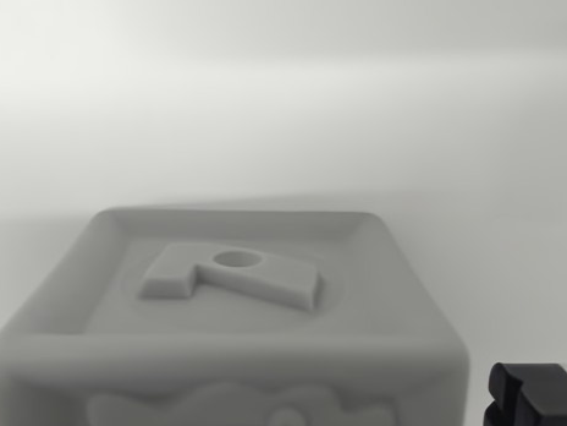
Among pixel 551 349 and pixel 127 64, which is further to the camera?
pixel 551 349

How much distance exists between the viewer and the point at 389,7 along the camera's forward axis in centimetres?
10.8

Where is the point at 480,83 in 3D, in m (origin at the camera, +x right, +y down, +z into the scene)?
(0.035, -0.023, 0.112)

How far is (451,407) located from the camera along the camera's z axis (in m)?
0.07

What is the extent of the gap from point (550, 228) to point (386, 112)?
3.9cm

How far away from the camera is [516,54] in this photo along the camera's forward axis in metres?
0.11

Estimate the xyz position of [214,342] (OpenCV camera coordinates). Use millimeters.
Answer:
(-8, 15, 71)

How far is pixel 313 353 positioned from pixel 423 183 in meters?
0.06

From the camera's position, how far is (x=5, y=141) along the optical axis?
0.11 m

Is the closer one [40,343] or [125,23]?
[40,343]

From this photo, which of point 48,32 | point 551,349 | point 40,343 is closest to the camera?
point 40,343

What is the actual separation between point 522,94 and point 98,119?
0.250ft

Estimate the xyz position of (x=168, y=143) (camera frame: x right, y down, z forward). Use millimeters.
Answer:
(-21, -13, 112)

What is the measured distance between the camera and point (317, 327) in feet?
0.26

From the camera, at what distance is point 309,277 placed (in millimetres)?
90

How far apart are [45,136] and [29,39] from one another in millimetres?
17

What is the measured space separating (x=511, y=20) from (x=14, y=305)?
0.348ft

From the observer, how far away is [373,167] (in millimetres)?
116

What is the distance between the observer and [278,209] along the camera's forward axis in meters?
0.12

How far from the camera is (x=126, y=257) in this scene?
0.334 feet

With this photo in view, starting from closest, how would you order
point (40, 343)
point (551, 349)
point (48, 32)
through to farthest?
point (40, 343) < point (48, 32) < point (551, 349)

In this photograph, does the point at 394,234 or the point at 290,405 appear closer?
the point at 290,405

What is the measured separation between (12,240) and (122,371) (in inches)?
2.33
